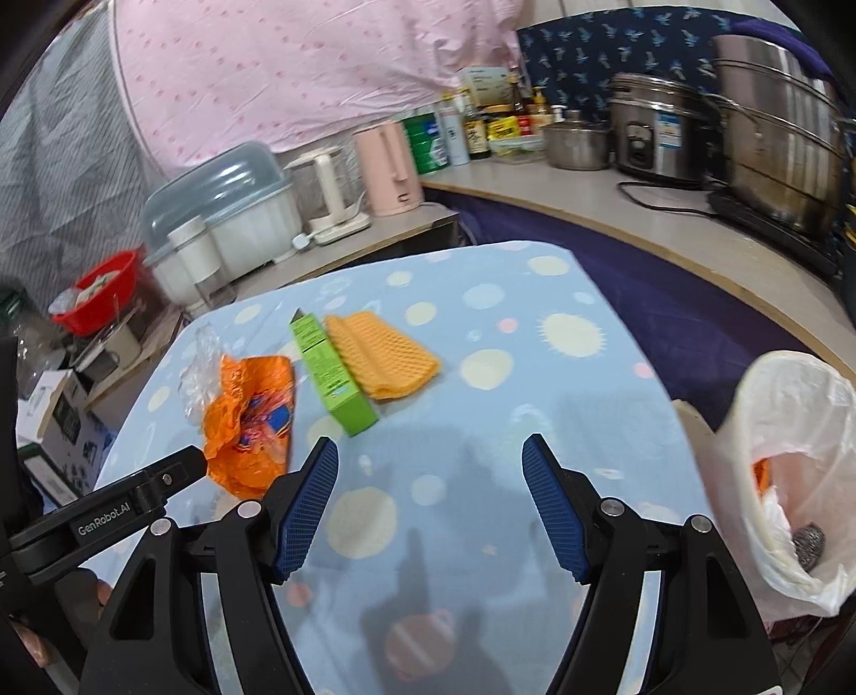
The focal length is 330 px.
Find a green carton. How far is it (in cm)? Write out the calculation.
Location: (332, 369)
Edge pixels: (312, 382), (342, 362)
Size in the image = √((342 − 312)² + (382 − 362)²) = 36 px
Physical size ≈ 3.0 cm
Depth = focal length × physical size ÷ size in the image = 330 × 3.0 ÷ 36 = 27.5 cm
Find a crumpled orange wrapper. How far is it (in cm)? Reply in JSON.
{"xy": [249, 417], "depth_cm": 26.7}
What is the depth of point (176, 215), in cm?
53.6
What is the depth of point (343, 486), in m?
0.23
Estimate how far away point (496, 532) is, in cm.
18.4
